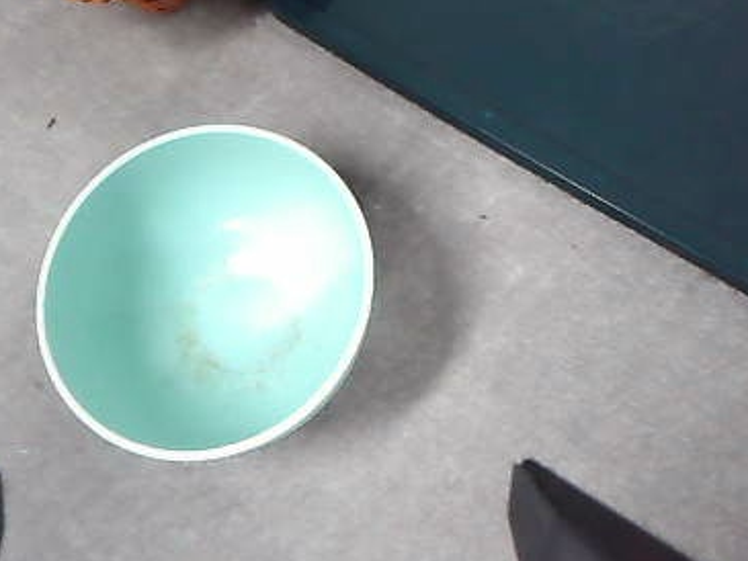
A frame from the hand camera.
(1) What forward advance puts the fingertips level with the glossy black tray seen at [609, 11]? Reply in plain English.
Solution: In the pointing direction, the distance still to close between the jaws and the glossy black tray is 26.9 cm.
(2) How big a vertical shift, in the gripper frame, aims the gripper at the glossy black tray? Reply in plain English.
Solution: In the tool frame, the up-or-down offset from the tool line to the glossy black tray is 3.6 cm up.
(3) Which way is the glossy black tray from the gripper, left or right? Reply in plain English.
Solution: With the gripper as reference, the glossy black tray sits to the right.
